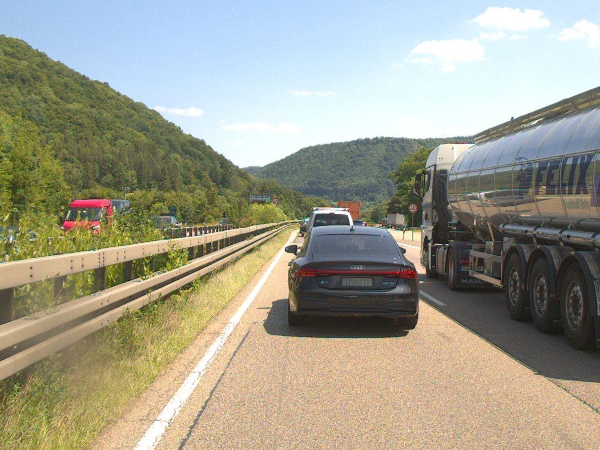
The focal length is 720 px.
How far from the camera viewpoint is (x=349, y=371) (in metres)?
7.28

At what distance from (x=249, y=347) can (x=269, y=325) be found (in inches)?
66.8

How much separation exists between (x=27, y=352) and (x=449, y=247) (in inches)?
524

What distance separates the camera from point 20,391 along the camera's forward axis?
16.9 ft

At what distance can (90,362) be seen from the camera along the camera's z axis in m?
6.63

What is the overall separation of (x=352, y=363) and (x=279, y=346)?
4.45 ft

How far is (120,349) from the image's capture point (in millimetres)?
6781

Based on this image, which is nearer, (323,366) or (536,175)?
(323,366)

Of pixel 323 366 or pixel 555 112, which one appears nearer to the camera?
pixel 323 366

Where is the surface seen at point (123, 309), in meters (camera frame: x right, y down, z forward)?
(-1.87, 0.86, 7.72)

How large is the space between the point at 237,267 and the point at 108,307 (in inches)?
472

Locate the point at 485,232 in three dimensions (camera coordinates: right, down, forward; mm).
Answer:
(4290, 168, 16482)

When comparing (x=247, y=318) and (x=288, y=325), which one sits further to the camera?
(x=247, y=318)

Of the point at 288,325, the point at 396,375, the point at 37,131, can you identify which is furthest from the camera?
the point at 37,131

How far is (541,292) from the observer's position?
403 inches

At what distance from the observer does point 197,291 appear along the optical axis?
41.3ft

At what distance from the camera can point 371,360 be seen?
7784mm

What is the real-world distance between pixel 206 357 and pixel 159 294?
174 centimetres

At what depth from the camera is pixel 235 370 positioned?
739cm

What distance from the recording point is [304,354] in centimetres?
815

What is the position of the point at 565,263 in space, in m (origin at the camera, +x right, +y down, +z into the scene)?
(3.50, 0.49, 9.35)

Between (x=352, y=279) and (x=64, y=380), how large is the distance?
15.4 feet

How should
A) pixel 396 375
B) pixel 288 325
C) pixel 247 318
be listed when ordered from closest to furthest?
pixel 396 375, pixel 288 325, pixel 247 318
